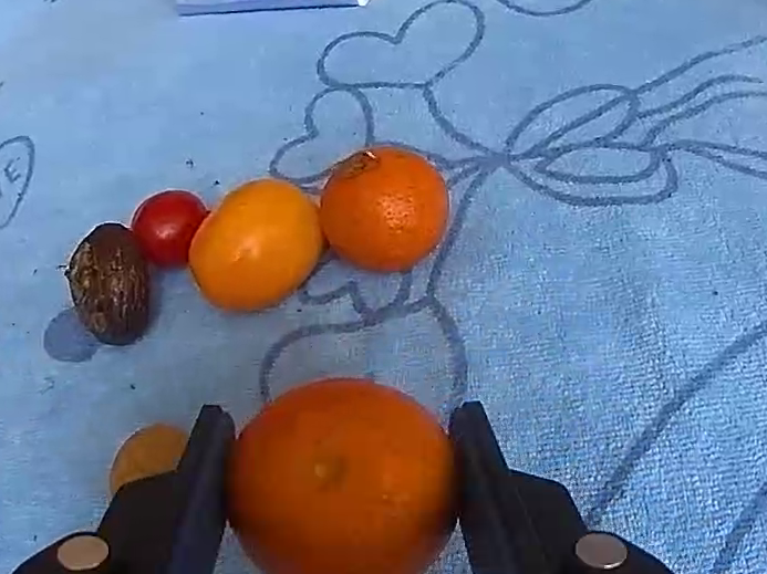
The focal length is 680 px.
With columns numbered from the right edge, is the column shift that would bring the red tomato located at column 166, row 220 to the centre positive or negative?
Negative
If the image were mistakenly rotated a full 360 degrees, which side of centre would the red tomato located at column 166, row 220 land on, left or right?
Left
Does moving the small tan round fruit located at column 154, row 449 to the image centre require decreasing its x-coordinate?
No
